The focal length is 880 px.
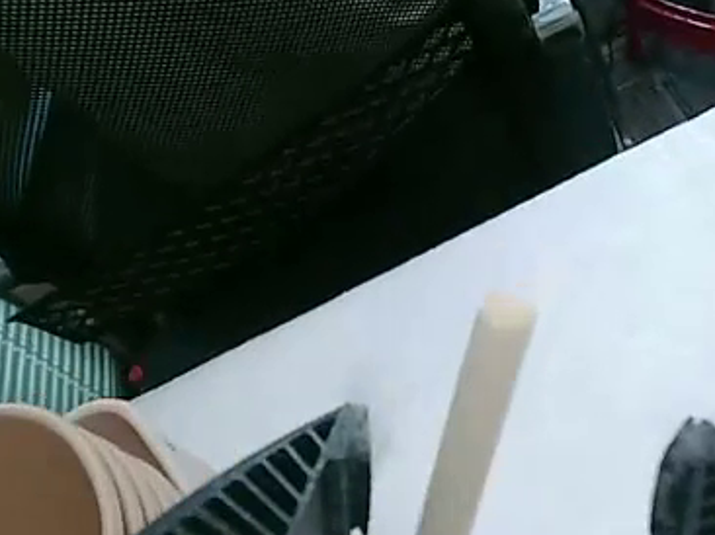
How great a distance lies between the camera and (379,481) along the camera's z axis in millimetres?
331

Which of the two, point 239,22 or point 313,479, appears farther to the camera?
point 239,22

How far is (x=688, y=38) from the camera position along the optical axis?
3.352ft

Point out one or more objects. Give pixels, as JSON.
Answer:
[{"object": "mesh chair", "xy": [215, 51]}]

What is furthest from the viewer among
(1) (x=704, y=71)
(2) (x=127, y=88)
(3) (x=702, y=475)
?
(1) (x=704, y=71)

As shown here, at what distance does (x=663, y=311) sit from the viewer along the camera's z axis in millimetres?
307

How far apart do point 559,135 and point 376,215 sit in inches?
5.11

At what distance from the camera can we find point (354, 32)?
1.590ft

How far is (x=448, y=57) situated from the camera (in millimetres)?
514

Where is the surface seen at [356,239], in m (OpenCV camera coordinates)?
(-0.001, -0.019, 0.603)

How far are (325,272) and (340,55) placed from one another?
0.171 metres

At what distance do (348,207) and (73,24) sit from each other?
21.8cm

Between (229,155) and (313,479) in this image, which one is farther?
(229,155)

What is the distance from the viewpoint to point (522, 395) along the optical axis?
31.8 centimetres

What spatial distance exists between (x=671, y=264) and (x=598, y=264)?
0.026m

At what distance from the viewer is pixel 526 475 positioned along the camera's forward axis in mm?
304

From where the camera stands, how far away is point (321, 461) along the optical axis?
121 millimetres

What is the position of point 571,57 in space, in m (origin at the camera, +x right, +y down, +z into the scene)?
(0.125, -0.123, 0.516)
